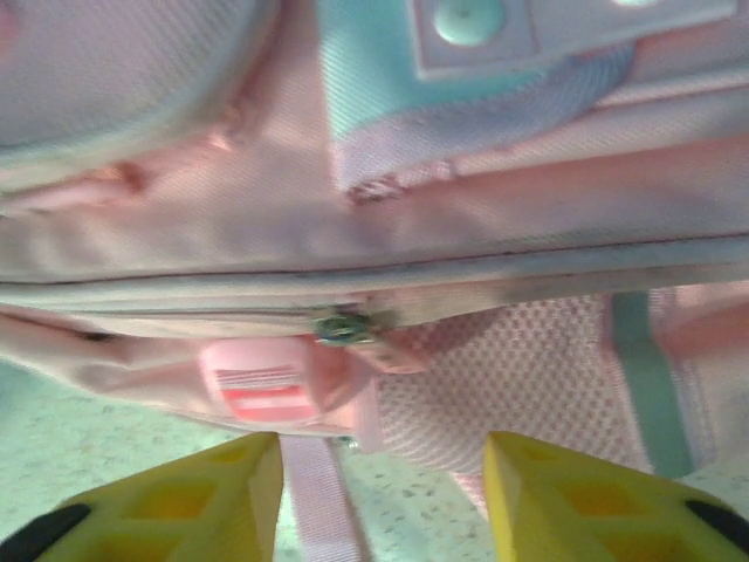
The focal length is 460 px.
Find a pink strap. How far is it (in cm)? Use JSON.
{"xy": [323, 512], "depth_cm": 21.4}
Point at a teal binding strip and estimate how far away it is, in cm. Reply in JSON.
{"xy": [646, 369], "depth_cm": 12.4}
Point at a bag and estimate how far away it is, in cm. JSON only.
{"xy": [433, 234], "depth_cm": 9.9}
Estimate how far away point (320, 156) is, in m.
0.100
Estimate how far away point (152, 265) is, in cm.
11.0
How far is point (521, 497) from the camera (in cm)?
7.1
